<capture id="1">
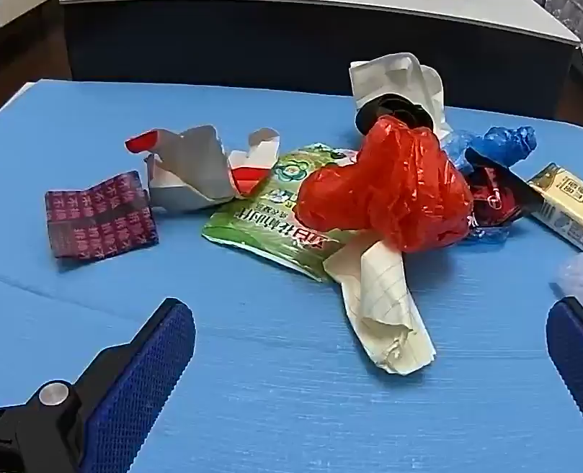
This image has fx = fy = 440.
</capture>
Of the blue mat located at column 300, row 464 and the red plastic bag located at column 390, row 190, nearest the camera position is the blue mat.
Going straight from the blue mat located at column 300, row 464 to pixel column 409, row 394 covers 0.068 m.
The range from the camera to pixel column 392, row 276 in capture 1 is 0.222 m.
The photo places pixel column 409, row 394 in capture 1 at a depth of 0.217 m.
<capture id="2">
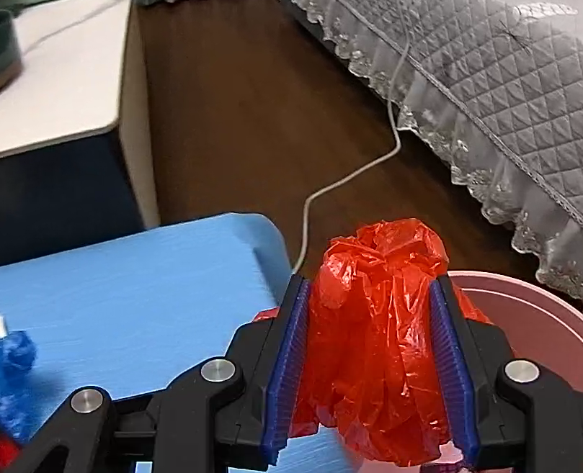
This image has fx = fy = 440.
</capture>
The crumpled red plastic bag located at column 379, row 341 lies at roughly 0.109 m from the camera.
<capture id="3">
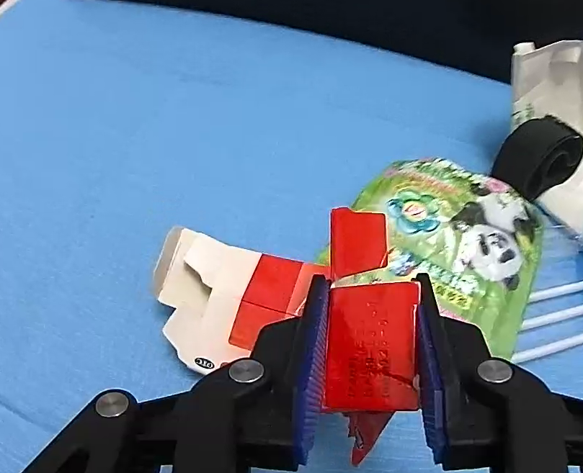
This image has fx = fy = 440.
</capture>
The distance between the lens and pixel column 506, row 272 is 0.192 m.
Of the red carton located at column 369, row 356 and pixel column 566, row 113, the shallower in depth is the red carton located at column 369, row 356.
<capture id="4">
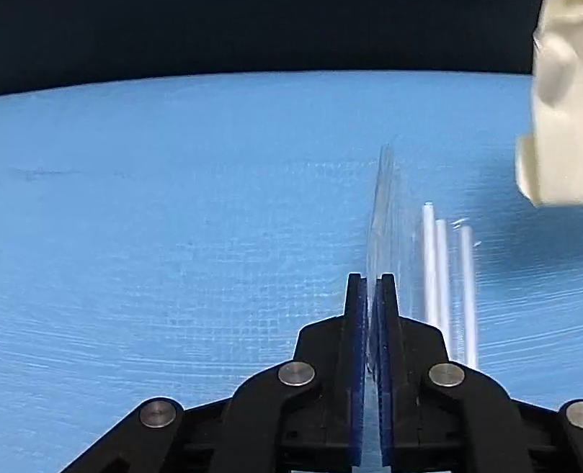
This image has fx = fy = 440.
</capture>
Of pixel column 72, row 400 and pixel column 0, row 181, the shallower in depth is pixel column 72, row 400.
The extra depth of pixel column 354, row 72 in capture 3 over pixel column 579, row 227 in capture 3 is 0.068 m.
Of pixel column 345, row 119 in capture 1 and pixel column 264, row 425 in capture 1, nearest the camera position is pixel column 264, row 425 in capture 1.
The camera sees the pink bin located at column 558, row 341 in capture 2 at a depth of 0.327 m.
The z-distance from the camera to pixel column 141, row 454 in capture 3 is 0.073 m.
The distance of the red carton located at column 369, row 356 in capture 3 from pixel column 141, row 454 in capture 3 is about 0.062 m.
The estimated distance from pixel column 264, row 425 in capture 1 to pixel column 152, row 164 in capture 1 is 0.175 m.
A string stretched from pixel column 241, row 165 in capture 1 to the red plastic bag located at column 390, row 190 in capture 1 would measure 0.145 m.
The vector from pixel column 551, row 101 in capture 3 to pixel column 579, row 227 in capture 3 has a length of 0.084 m.
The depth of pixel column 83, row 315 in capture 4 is 0.186 m.
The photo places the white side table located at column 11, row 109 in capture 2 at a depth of 0.305 m.
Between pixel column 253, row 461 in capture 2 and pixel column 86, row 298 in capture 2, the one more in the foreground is pixel column 253, row 461 in capture 2.
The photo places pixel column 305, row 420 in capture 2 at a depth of 0.124 m.
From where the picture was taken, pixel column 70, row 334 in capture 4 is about 0.181 m away.
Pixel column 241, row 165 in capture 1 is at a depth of 0.333 m.
